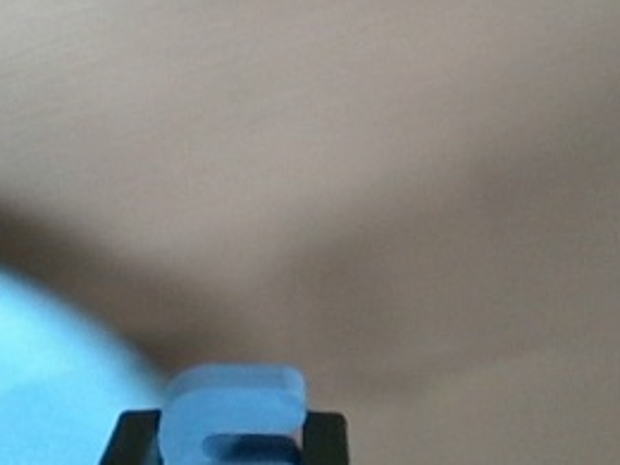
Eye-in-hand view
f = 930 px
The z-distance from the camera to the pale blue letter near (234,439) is 15.3 centimetres.
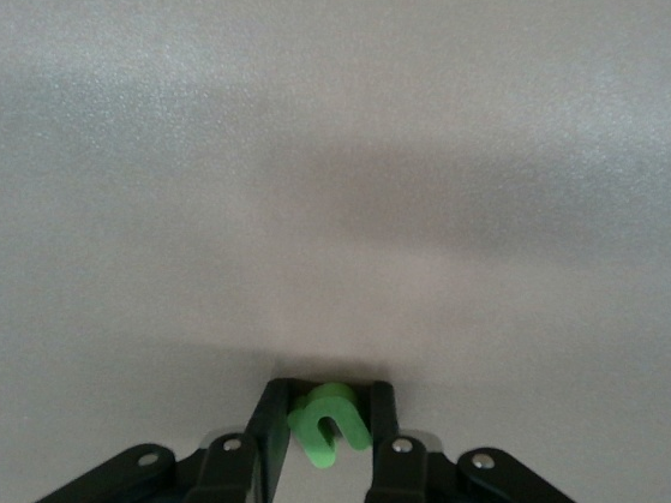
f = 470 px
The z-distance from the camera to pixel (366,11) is 12.8 centimetres.
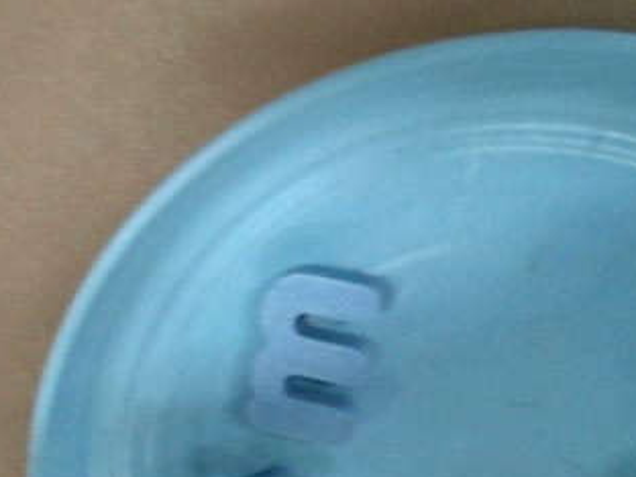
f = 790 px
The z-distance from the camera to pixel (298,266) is 16.9 centimetres.
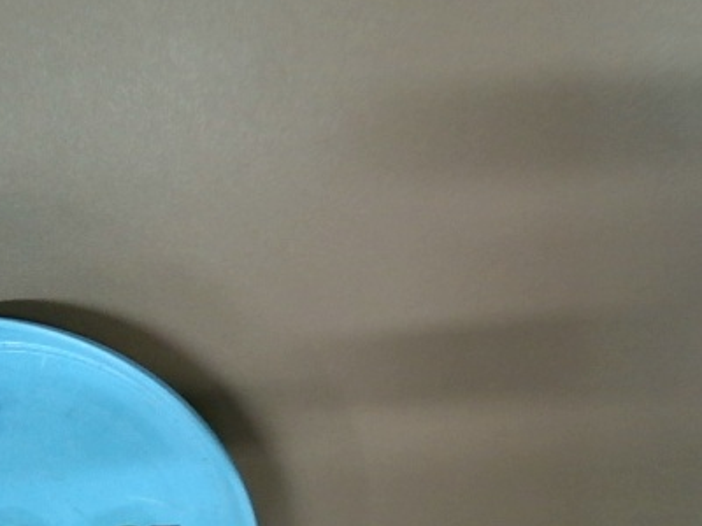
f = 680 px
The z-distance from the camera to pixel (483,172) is 25.6 centimetres.
